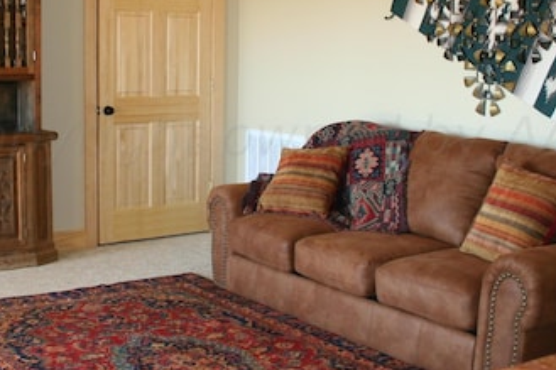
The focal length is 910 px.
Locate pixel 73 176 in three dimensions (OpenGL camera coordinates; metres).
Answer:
(-1.42, 0.06, -6.25)

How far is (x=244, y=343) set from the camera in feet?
13.9

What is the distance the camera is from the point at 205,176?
6.88 m

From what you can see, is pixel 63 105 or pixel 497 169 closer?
pixel 497 169

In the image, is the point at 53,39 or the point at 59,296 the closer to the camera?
the point at 59,296

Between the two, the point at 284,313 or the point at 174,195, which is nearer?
the point at 284,313

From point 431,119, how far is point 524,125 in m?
0.64

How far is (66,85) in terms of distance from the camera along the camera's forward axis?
6.11m

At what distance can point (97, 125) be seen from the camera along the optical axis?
20.6 feet

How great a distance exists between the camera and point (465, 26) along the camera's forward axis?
16.7 feet

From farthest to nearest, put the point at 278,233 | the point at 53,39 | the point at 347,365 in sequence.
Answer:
the point at 53,39
the point at 278,233
the point at 347,365

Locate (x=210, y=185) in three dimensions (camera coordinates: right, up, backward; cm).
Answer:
(-51, 0, -690)

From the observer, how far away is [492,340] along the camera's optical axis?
3.68 meters

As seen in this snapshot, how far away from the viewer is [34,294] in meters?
4.98

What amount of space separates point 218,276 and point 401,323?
1456 millimetres

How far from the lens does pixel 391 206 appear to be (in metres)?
4.81

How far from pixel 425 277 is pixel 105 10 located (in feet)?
10.8

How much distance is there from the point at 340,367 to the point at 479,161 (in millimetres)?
1310

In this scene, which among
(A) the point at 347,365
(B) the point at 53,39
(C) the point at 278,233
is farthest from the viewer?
(B) the point at 53,39

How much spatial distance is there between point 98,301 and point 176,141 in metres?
2.05

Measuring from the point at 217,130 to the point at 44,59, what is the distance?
4.85 ft

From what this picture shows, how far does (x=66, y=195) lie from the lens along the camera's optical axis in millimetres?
6238

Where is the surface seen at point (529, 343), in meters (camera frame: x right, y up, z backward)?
(0.94, -0.60, -3.61)
